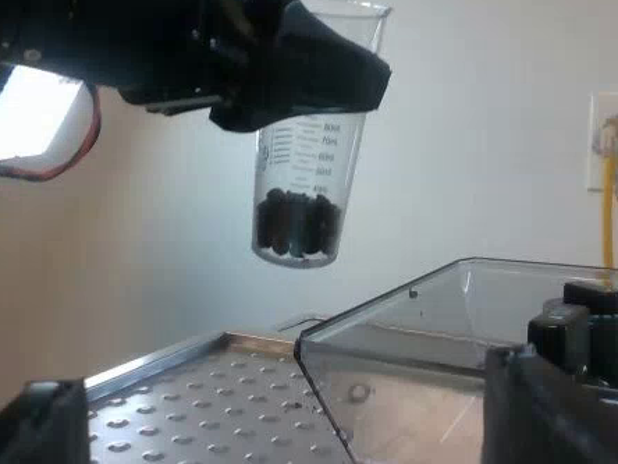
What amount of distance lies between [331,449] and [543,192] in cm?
87.4

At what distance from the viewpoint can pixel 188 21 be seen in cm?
29.4

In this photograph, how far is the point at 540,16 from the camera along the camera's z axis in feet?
3.72

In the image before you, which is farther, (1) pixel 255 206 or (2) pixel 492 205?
(2) pixel 492 205

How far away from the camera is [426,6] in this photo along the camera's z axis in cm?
120.4

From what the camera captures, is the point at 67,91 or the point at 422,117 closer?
the point at 67,91

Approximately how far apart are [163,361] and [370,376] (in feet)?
0.63

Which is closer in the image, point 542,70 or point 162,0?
point 162,0

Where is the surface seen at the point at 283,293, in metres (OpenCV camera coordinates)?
(-0.041, 0.097, 1.346)

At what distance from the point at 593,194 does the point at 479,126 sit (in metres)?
0.17

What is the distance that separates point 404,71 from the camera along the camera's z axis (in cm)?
122.5

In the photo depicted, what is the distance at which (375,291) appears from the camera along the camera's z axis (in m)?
1.27

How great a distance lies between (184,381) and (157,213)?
3.566ft

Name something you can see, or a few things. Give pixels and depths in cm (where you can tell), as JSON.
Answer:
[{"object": "dark knob", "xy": [581, 329], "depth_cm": 30.6}, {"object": "clear bean hopper", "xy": [473, 330]}, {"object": "lit lamp", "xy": [28, 114], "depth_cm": 98.9}, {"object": "clear measuring glass", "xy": [304, 135]}]

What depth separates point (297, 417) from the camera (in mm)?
366

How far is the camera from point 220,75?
0.28 metres

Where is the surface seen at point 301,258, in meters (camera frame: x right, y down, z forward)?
(-0.003, 0.012, 0.382)

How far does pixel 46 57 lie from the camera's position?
282 mm
